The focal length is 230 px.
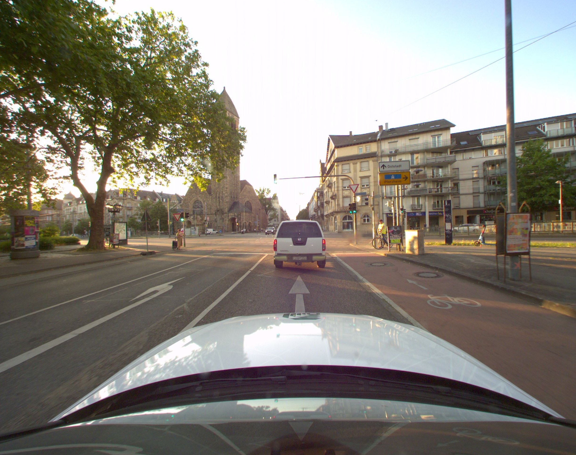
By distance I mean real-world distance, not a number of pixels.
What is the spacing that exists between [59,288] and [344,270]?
852 centimetres

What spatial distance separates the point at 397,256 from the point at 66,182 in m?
30.3

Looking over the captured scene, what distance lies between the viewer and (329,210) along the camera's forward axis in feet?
179

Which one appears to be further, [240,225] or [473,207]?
[240,225]

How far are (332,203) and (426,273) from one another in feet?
165

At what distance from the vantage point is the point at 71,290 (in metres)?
6.61

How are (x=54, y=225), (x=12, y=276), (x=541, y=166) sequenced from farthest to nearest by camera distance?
1. (x=541, y=166)
2. (x=54, y=225)
3. (x=12, y=276)

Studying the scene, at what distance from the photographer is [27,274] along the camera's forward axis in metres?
10.1

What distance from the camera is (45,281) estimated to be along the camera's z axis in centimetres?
838

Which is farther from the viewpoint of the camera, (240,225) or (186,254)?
(240,225)

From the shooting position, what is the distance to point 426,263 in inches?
289

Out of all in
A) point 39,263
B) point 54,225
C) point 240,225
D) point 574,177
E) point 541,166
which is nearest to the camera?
point 39,263

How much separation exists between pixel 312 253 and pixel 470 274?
425 cm

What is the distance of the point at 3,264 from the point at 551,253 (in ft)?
81.4

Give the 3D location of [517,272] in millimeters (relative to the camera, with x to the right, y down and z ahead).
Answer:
(5237, 1007, 4978)

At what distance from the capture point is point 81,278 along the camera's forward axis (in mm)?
8574

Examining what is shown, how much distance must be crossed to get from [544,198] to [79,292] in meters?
49.4

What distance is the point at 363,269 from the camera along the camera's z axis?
25.2 ft

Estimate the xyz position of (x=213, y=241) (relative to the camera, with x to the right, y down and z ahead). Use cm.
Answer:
(-934, 175, 2945)

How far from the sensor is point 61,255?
630 inches

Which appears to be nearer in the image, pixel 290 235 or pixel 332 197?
pixel 290 235

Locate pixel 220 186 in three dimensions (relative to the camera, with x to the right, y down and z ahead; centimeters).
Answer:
(-2249, -1351, 7769)

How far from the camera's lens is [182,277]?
7371 mm
